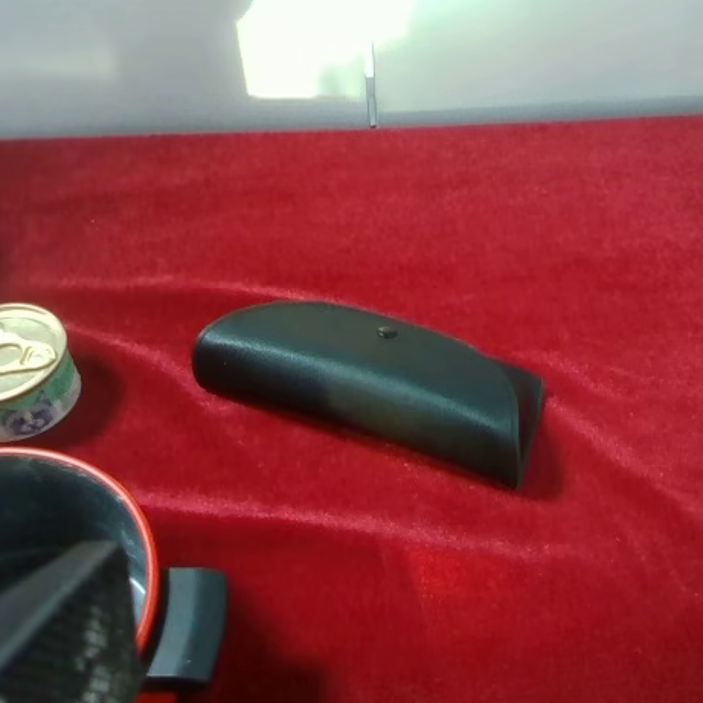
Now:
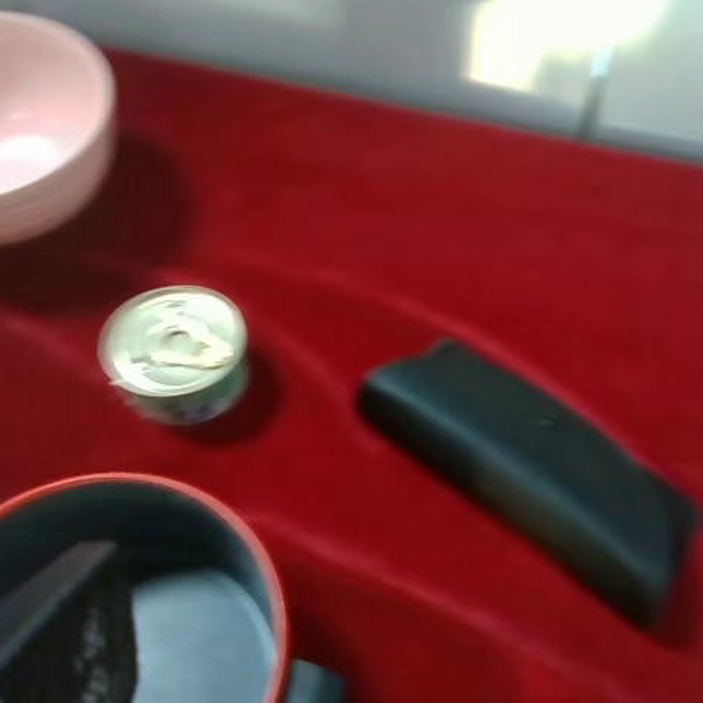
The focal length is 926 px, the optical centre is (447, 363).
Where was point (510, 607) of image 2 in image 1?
[386, 506]
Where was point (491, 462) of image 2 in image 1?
[333, 377]
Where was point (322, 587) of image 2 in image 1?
[198, 538]
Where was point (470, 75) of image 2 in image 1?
[250, 92]
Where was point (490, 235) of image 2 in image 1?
[296, 216]
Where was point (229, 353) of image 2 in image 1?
[54, 353]
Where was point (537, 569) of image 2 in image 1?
[405, 468]
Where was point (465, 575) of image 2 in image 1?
[337, 491]
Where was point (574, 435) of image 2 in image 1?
[405, 337]
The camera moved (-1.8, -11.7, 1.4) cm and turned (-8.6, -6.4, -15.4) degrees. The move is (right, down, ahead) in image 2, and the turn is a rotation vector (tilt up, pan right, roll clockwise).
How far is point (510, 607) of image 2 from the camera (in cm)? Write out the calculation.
Same point in image 1: (386, 506)
Lens distortion: small
Without the rotation = (386, 506) rotated by (8.6, 6.4, 15.4) degrees = (472, 360)
Shift in y = 360 - 607 = -247 px
Pixels from centre = 360 - 363 = -3 px
Depth = (focal length · move down - pixels from centre · move ahead) / shift = (926 · (-11.7) - (-3) · 1.4) / (-247) = (-10834.2 - (-4.2)) / (-247) = -10830 / (-247) = 43.8 cm
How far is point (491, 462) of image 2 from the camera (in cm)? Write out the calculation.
Same point in image 1: (333, 377)
Lens distortion: small
Without the rotation = (333, 377) rotated by (8.6, 6.4, 15.4) degrees = (454, 222)
Shift in y = 222 - 462 = -240 px
Pixels from centre = 222 - 363 = -141 px
Depth = (focal length · move down - pixels from centre · move ahead) / shift = (926 · (-11.7) - (-141) · 1.4) / (-240) = (-10834.2 - (-197.4)) / (-240) = -10636.8 / (-240) = 44.3 cm
